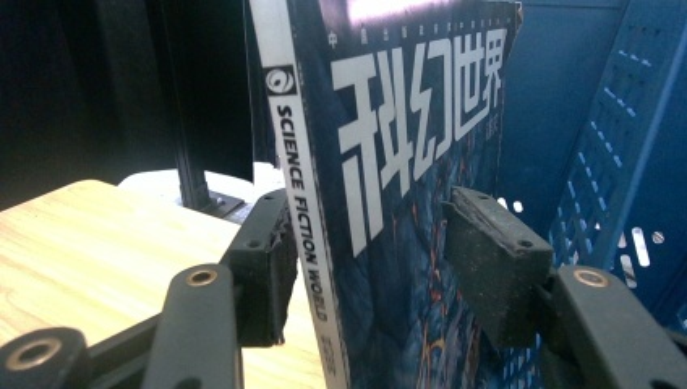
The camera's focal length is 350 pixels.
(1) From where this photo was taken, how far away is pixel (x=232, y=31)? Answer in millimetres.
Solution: The camera is 1231 millimetres from pixel (x=232, y=31).
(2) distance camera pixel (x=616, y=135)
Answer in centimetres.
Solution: Roughly 15.2 centimetres from the viewpoint.
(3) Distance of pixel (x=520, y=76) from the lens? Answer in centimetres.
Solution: Approximately 21.0 centimetres.
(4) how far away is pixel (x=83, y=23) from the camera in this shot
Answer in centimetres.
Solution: I'd estimate 112.8 centimetres.
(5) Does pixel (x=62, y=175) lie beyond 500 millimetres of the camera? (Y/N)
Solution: Y
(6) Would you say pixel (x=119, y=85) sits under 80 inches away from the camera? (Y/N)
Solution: Y
